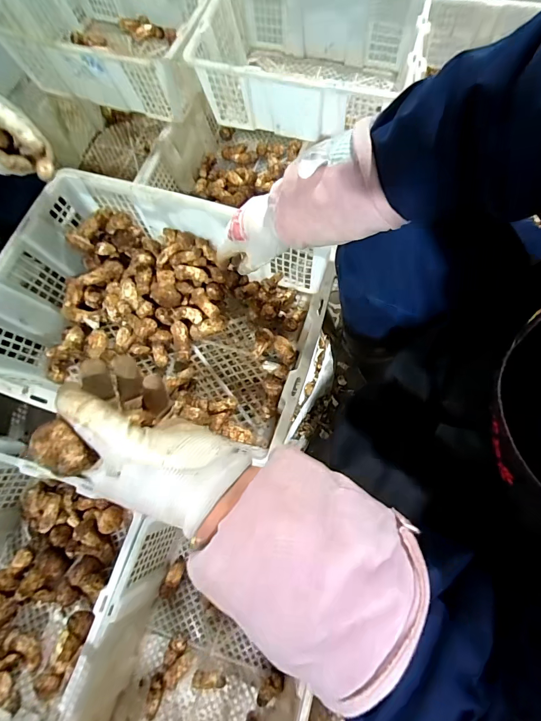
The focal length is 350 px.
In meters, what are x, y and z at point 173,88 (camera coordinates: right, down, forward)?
(-0.220, -0.629, 0.793)

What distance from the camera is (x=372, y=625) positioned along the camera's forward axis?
208 mm

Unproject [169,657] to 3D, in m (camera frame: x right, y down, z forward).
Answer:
(-0.189, 0.574, 0.722)

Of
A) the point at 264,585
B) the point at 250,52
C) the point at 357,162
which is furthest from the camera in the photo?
the point at 250,52

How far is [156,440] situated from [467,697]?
0.236 m

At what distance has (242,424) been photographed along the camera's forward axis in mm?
611

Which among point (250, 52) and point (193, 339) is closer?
point (193, 339)

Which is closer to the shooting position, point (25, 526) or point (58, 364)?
point (58, 364)

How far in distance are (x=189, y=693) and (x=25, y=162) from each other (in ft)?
3.137

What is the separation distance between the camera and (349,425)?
17.00 inches

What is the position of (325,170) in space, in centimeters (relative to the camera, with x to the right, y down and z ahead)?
(5.8, -19.4, 34.0)

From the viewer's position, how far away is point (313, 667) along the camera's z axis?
0.710ft

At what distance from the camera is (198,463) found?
0.816ft

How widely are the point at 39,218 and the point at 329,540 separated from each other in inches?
24.87

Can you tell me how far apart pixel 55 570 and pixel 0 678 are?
0.688 ft

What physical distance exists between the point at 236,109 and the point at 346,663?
101.3 cm

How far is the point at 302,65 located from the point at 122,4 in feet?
1.737

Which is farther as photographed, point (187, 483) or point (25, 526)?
point (25, 526)

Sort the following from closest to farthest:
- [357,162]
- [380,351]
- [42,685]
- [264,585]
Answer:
[264,585] < [357,162] < [380,351] < [42,685]

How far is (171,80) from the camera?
2.532ft

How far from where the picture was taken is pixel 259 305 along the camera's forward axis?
0.631m

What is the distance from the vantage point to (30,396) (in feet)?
1.597

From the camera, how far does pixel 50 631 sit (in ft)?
2.524
